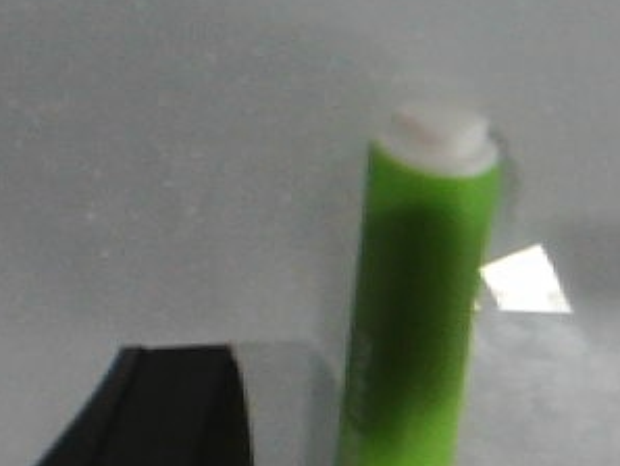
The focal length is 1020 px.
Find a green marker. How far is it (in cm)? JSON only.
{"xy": [431, 194], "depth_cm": 11.8}
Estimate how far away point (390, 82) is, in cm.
13.0
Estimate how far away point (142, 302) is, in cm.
13.7
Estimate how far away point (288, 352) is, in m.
0.140
